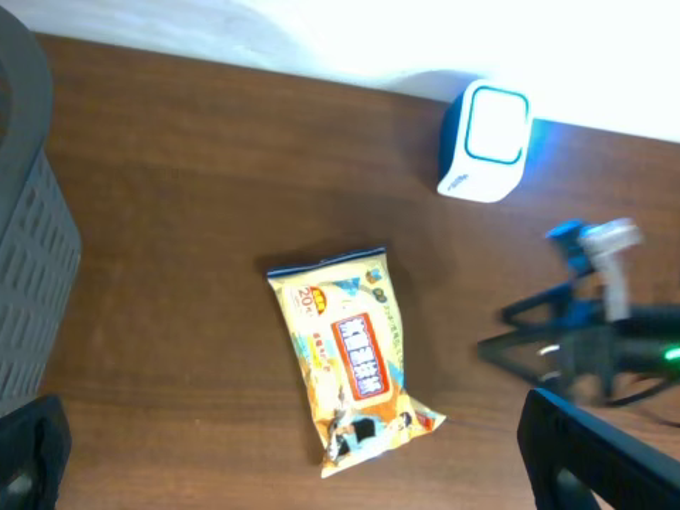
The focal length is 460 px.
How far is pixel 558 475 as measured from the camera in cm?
8.6

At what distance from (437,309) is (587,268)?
19.8 centimetres

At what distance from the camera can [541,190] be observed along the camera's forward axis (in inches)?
25.55

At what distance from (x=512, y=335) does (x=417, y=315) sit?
0.151 metres

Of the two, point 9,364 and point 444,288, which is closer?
point 9,364

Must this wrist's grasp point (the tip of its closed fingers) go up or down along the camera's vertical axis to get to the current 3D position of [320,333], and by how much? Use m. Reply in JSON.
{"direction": "down", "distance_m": 0.049}

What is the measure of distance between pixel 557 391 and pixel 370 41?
1.390 feet

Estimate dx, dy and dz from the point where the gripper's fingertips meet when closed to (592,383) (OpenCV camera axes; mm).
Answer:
(205, 66, 280)

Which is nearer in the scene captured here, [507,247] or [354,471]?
[354,471]

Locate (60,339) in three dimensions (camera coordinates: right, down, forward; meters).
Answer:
(-0.288, 0.087, 0.446)

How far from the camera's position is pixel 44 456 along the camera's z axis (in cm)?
8.1

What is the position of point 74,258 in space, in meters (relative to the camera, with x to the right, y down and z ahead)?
(-0.267, 0.004, 0.439)

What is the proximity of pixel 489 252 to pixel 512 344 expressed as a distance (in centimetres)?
21.5

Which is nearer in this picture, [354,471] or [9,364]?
[9,364]

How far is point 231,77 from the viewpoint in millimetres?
574

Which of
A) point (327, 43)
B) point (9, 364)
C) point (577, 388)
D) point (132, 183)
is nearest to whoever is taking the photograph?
point (9, 364)

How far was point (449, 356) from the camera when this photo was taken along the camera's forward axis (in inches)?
21.73

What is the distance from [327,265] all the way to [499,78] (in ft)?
1.096

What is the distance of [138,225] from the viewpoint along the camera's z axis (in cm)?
49.7

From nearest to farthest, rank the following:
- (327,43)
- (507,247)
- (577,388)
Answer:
(577,388) → (327,43) → (507,247)

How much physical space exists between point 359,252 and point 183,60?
1.076 ft

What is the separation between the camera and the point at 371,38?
1.794 ft

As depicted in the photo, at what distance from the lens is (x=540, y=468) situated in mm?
92

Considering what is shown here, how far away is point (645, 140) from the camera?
0.723 metres

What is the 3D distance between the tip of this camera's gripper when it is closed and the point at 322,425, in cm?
40.5

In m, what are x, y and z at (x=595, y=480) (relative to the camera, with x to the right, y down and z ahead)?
(0.041, 0.036, 0.077)

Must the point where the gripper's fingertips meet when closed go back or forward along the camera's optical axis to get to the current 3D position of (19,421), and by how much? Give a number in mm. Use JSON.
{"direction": "back", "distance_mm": 20}
